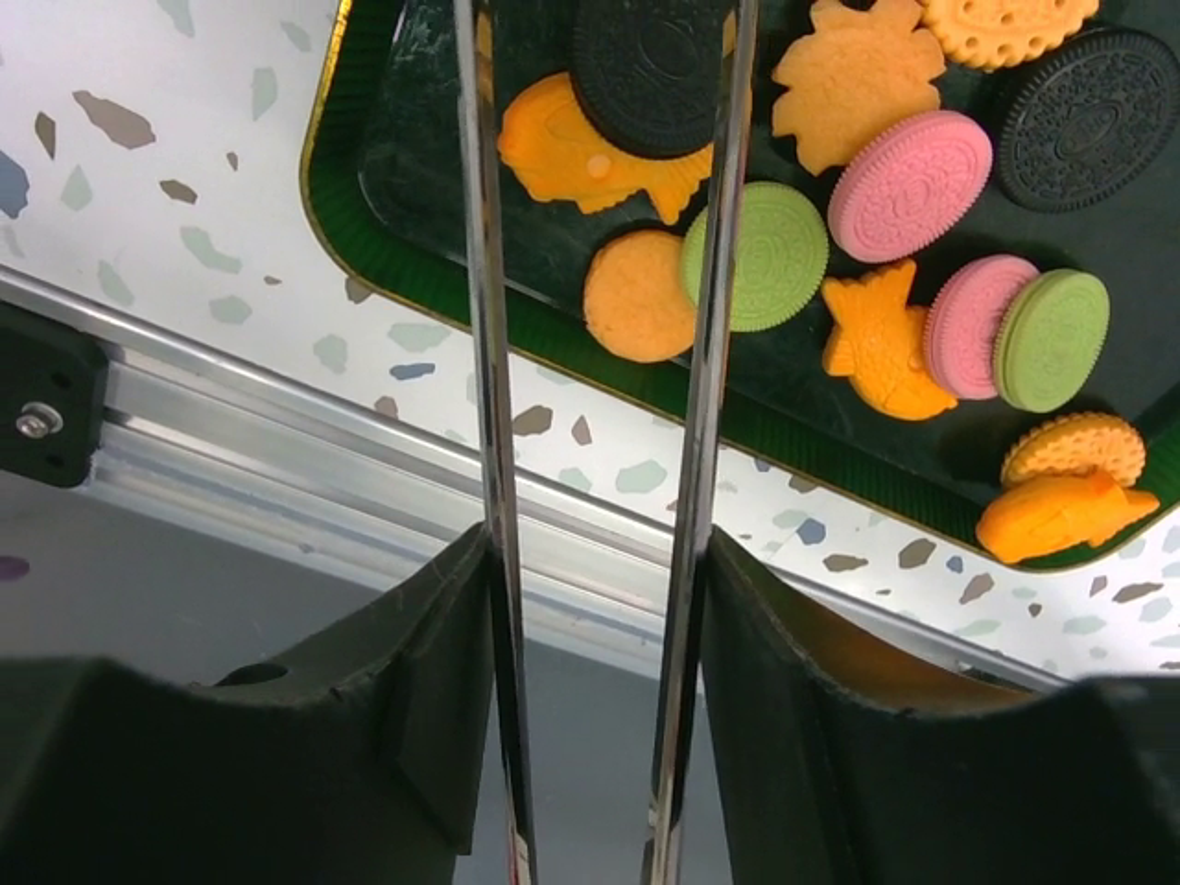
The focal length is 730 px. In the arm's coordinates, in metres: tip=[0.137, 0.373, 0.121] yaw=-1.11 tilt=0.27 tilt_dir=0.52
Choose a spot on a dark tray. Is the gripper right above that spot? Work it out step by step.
Dark tray: at (382, 174)
Spot straight below the gripper: (605, 332)
Error right in the picture ≈ -0.065 m
Error up in the picture ≈ 0.047 m
Picture right, in the arm's axes = (cos(yaw), sin(yaw)) = (cos(-1.11), sin(-1.11)) = (0.445, -0.896)
Picture up, in the arm's axes = (-sin(yaw), cos(yaw)) = (0.896, 0.445)
Move = error right * picture right + error up * picture up = -0.065 * (0.445, -0.896) + 0.047 * (0.896, 0.445) = (0.013, 0.079) m
Goal = tip + move = (0.137, 0.373) + (0.013, 0.079) = (0.150, 0.452) m
Distance to move = sqrt(0.013^2 + 0.079^2) = 0.080 m
Lined up (within 0.02 m)? 0.080 >= 0.02, so no
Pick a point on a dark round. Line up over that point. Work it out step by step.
Dark round: at (1088, 118)
Spot straight below the gripper: (605, 332)
Error right in the picture ≈ 0.126 m
Error up in the picture ≈ 0.065 m
Picture right, in the arm's axes = (cos(yaw), sin(yaw)) = (cos(-1.11), sin(-1.11)) = (0.445, -0.896)
Picture up, in the arm's axes = (-sin(yaw), cos(yaw)) = (0.896, 0.445)
Move = error right * picture right + error up * picture up = 0.126 * (0.445, -0.896) + 0.065 * (0.896, 0.445) = (0.114, -0.084) m
Goal = tip + move = (0.137, 0.373) + (0.114, -0.084) = (0.251, 0.289) m
Distance to move = sqrt(0.114^2 + (-0.084)^2) = 0.142 m
Already lined up (within 0.02 m)? 0.142 >= 0.02, so no
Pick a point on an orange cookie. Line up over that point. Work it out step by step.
Orange cookie: at (640, 318)
Spot straight below the gripper: (605, 332)
Error right in the picture ≈ 0.011 m
Error up in the picture ≈ 0.005 m
Picture right, in the arm's axes = (cos(yaw), sin(yaw)) = (cos(-1.11), sin(-1.11)) = (0.445, -0.896)
Picture up, in the arm's axes = (-sin(yaw), cos(yaw)) = (0.896, 0.445)
Move = error right * picture right + error up * picture up = 0.011 * (0.445, -0.896) + 0.005 * (0.896, 0.445) = (0.009, -0.008) m
Goal = tip + move = (0.137, 0.373) + (0.009, -0.008) = (0.146, 0.365) m
Distance to move = sqrt(0.009^2 + (-0.008)^2) = 0.012 m
Already lined up (within 0.02 m)? 0.012 < 0.02, so yes
